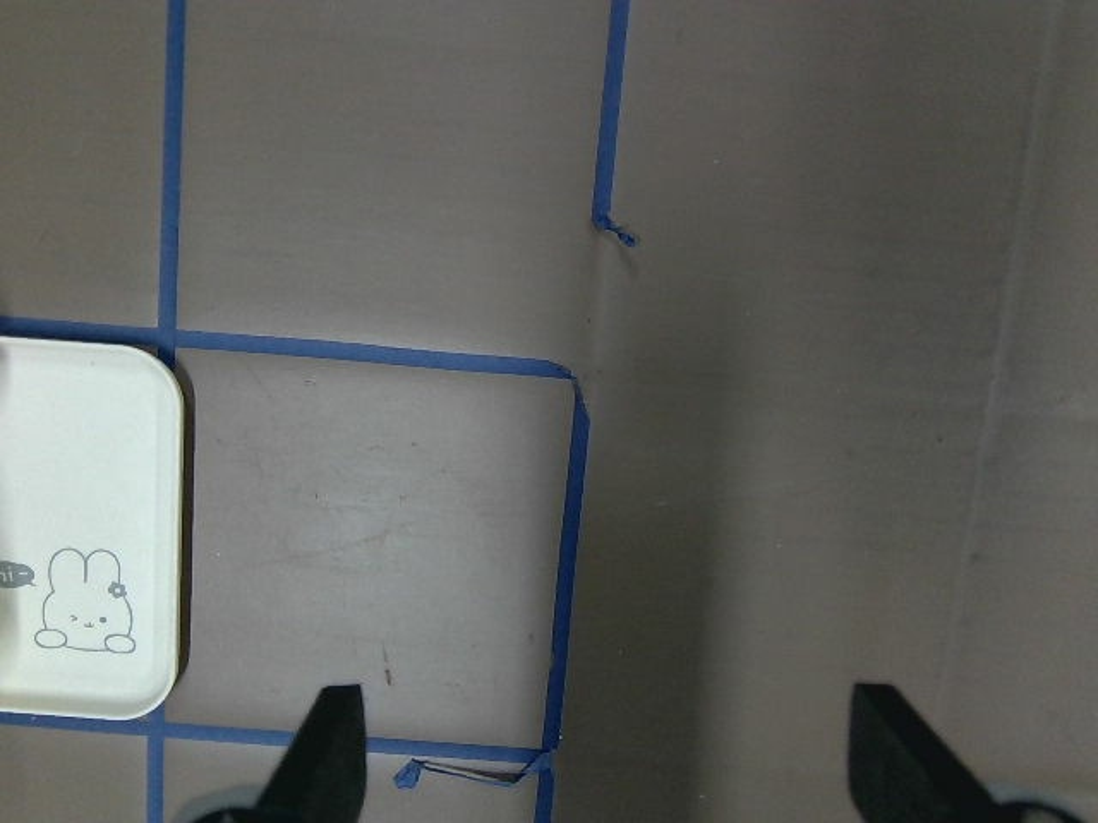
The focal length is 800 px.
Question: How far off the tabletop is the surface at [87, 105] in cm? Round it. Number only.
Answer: 0

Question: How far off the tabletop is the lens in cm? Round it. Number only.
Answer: 46

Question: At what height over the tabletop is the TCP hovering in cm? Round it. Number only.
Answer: 31

